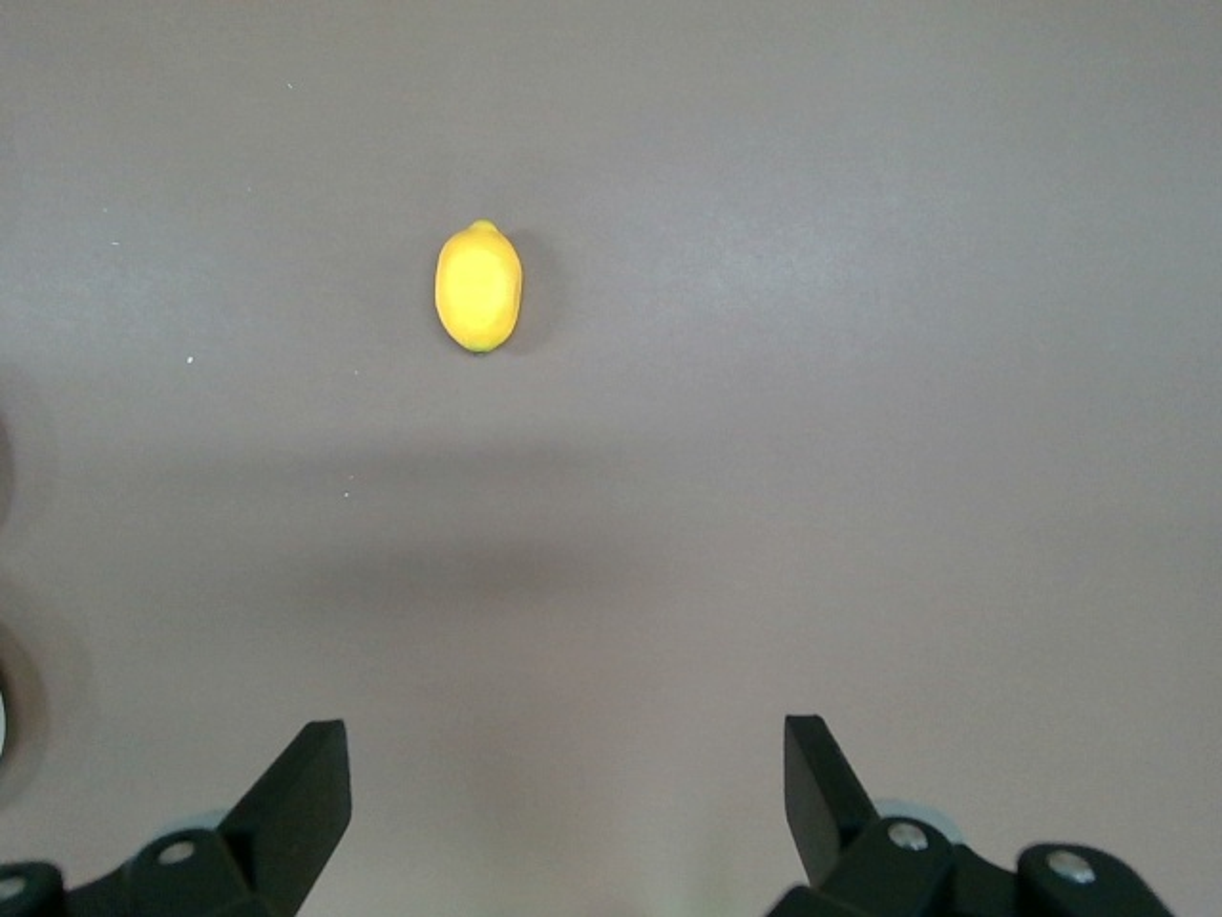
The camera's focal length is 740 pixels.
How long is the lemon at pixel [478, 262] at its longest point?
I'd say 9.0 cm.
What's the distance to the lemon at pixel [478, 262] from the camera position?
Around 49.8 cm.
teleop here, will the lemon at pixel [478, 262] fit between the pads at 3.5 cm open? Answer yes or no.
no
